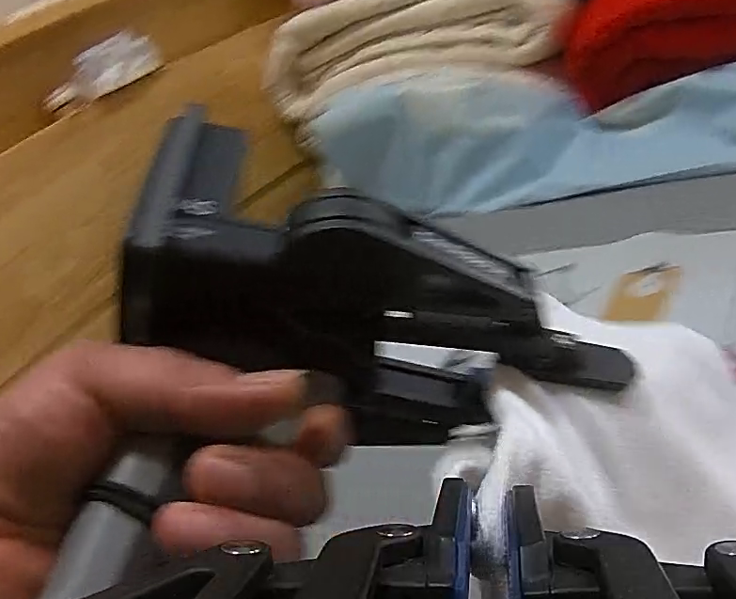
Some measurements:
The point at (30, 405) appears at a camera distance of 200 millimeters.
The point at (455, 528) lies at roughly 106 millimeters from the camera.
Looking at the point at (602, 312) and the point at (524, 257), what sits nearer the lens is the point at (602, 312).
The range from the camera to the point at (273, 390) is 209 millimeters.
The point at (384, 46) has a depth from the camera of 1170 millimeters.
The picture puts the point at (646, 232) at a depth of 732 millimeters.
